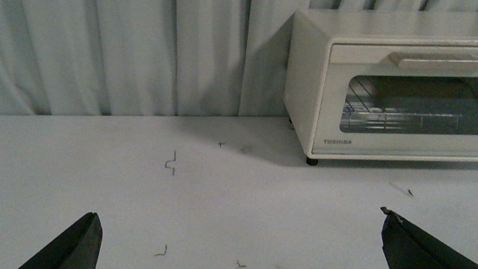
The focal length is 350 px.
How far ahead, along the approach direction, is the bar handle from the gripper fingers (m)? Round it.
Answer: 0.33
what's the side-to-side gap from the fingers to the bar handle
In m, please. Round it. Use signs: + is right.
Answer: 0.24
